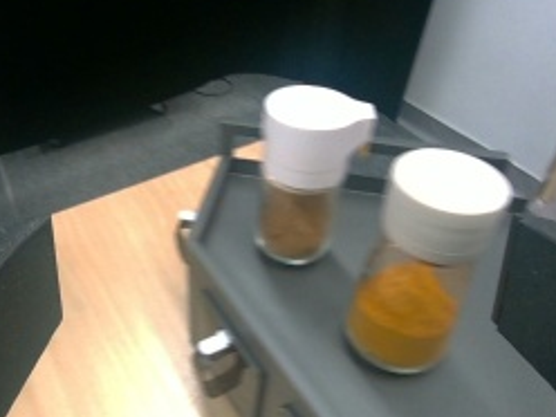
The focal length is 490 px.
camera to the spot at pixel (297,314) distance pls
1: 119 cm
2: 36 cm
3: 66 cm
2
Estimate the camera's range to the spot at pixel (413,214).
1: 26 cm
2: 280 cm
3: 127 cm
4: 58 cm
1
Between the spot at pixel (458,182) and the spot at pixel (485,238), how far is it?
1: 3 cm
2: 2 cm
1
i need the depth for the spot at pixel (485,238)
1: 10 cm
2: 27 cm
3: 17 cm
2
